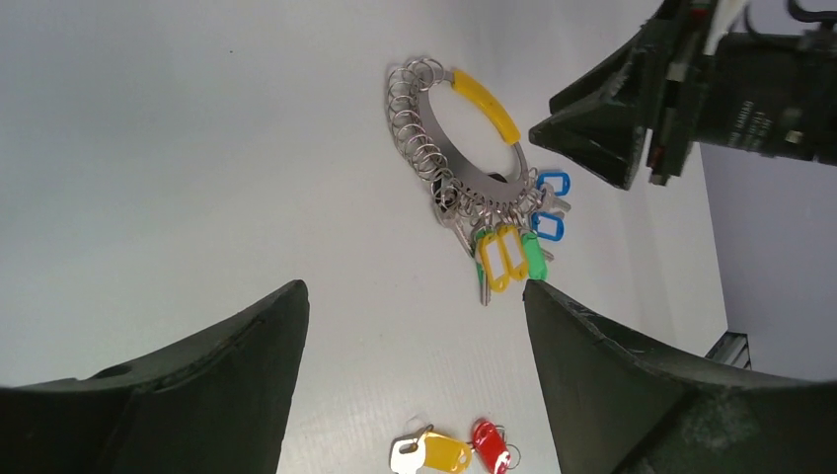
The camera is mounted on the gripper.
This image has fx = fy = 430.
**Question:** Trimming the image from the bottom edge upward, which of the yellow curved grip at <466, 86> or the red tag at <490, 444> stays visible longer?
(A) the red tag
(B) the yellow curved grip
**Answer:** B

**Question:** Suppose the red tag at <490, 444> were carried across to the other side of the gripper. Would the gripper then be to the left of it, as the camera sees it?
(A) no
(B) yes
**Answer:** A

